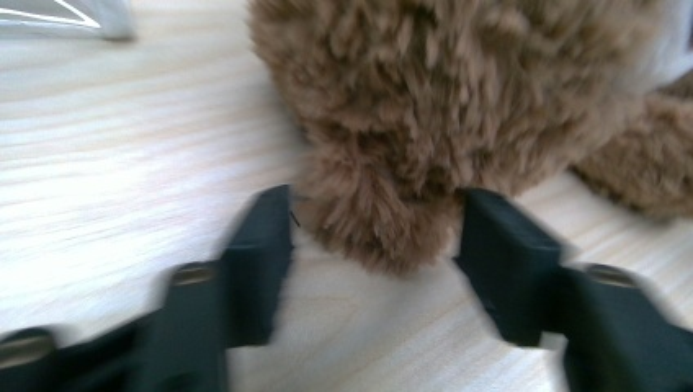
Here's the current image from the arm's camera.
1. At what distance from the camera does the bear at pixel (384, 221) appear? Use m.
0.093 m from the camera.
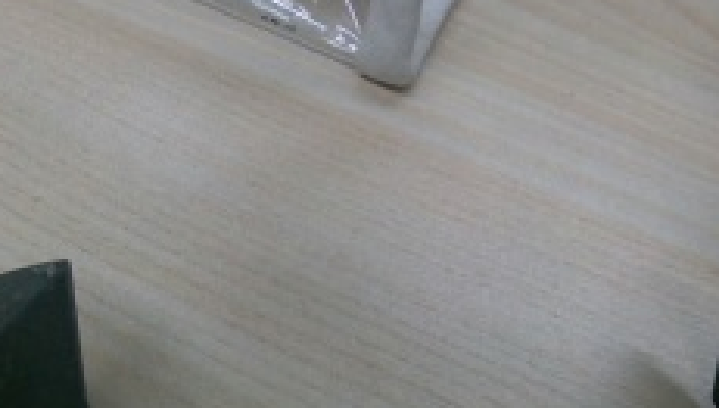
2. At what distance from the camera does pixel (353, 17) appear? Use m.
0.142 m from the camera.
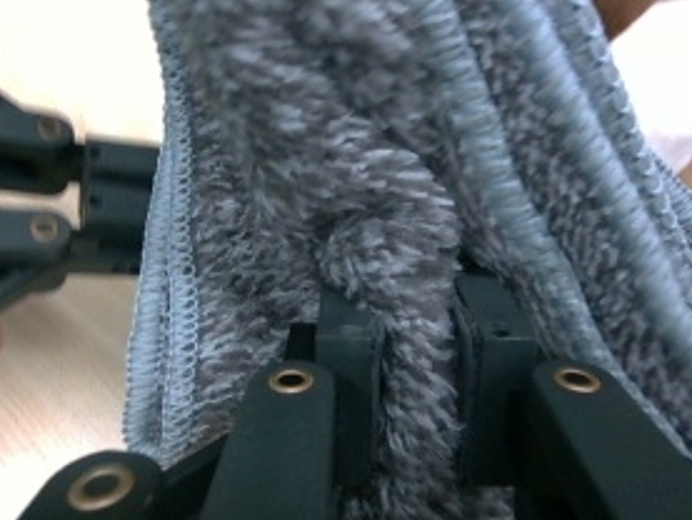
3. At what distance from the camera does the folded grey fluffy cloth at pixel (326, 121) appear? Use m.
0.083 m from the camera.
